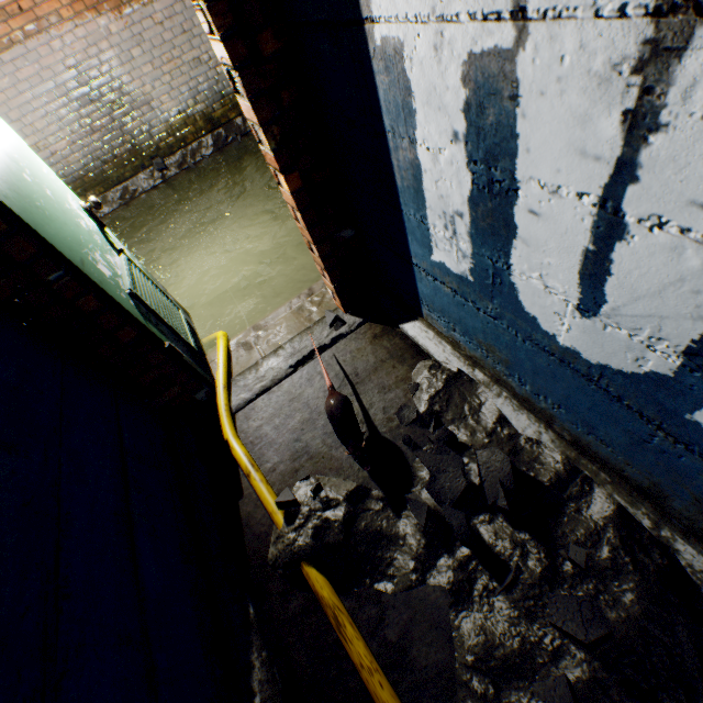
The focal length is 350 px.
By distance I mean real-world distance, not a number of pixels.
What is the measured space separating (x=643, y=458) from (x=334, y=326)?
6.05 ft

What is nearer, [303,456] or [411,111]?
[411,111]

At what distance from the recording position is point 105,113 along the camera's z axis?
15.9 ft

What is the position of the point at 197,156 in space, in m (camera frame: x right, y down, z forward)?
(-2.46, -3.10, 5.59)

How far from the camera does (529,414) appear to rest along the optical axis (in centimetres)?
169

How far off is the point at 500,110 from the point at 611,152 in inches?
11.8

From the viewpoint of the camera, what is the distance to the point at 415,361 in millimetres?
2215

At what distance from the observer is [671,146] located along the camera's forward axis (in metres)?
0.64

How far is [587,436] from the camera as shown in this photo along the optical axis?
1.43 m

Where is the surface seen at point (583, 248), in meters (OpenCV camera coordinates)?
(0.61, -0.27, 0.92)

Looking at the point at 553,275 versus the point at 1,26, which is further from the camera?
the point at 1,26

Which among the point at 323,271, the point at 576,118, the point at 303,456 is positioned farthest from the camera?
the point at 323,271

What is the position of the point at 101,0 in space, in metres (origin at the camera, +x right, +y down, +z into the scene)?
(-3.01, -4.23, 4.24)

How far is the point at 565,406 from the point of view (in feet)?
4.71

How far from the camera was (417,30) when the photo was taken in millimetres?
950

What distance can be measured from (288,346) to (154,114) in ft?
16.0

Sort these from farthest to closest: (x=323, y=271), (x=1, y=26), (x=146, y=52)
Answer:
(x=146, y=52), (x=1, y=26), (x=323, y=271)

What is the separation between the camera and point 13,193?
152 cm

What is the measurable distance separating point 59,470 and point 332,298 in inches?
73.3

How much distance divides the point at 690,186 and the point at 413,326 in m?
1.64

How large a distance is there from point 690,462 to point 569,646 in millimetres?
744

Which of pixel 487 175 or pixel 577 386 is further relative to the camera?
pixel 577 386

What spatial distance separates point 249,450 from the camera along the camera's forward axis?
7.17ft
